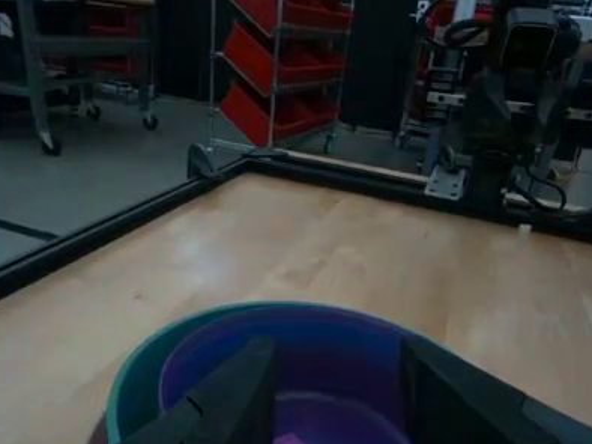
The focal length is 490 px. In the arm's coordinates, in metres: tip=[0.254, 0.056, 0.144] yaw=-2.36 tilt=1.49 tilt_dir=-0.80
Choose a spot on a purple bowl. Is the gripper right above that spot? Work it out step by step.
Purple bowl: at (325, 360)
Going straight down, the gripper lands: below the picture
Gap right in the picture ≈ 0.011 m
Gap up in the picture ≈ 0.105 m
Picture right, in the arm's axes = (cos(yaw), sin(yaw)) = (cos(-2.36), sin(-2.36)) = (-0.710, -0.704)
Picture up, in the arm's axes = (-sin(yaw), cos(yaw)) = (0.704, -0.710)
Move = gap right × picture right + gap up × picture up = 0.011 × (-0.710, -0.704) + 0.105 × (0.704, -0.710) = (0.066, -0.082) m
New position = tip + move = (0.254, 0.056) + (0.066, -0.082) = (0.320, -0.026) m
Distance to move = √(0.066² + (-0.082)²) = 0.105 m
Lined up (within 0.02 m)? 0.105 ≥ 0.02, so no
